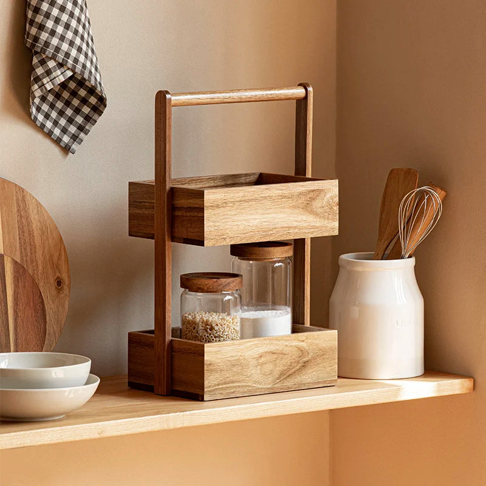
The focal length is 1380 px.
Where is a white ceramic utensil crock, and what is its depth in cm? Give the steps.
Pixel: (378, 318)
Edge pixels: (368, 253), (385, 379)
Size in pixels = √((385 − 368)² + (379 − 253)²) = 127 px
Physical size ≈ 17.4 cm
Distance from the camera = focal length × physical size ÷ size in pixels = 1380 × 17.4 ÷ 127 = 189.1 cm
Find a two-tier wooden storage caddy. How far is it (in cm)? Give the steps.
Pixel: (228, 226)
Edge pixels: (225, 397), (240, 90)
Size in pixels = √((240 − 225)² + (397 − 90)²) = 307 px
Physical size ≈ 39.2 cm
Distance from the camera = focal length × physical size ÷ size in pixels = 1380 × 39.2 ÷ 307 = 176.2 cm
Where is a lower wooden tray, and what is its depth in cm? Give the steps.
Pixel: (239, 364)
Edge pixels: (128, 367), (336, 360)
Size in pixels = √((336 − 128)² + (367 − 360)²) = 208 px
Physical size ≈ 26.7 cm
Distance from the camera = focal length × physical size ÷ size in pixels = 1380 × 26.7 ÷ 208 = 177.1 cm
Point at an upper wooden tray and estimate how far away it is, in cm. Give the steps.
Pixel: (239, 208)
Edge pixels: (128, 210), (336, 206)
Size in pixels = √((336 − 128)² + (210 − 206)²) = 208 px
Physical size ≈ 26.6 cm
Distance from the camera = focal length × physical size ÷ size in pixels = 1380 × 26.6 ÷ 208 = 176.5 cm
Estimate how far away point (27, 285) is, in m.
1.825
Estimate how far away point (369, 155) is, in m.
2.060
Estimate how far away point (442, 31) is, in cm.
190.7
